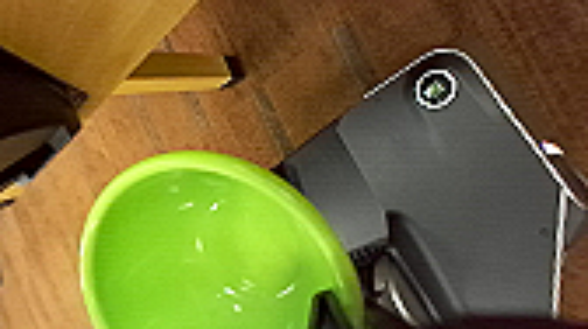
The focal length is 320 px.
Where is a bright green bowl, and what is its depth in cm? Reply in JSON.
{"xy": [211, 253], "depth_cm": 16.6}
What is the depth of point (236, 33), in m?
1.00
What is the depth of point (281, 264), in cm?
15.8
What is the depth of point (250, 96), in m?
1.02
